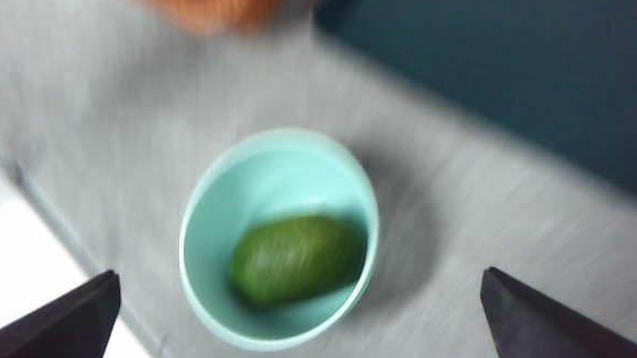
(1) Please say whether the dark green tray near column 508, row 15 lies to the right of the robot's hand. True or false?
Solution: true
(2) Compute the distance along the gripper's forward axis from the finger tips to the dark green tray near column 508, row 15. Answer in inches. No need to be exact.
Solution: about 9 inches
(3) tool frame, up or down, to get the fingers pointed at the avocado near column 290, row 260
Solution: down
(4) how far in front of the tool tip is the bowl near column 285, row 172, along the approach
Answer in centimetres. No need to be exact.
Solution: about 18 centimetres
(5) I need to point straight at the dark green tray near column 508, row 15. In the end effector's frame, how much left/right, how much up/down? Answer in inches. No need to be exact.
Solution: right 5 inches; up 2 inches
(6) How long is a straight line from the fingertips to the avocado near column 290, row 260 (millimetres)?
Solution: about 151 millimetres
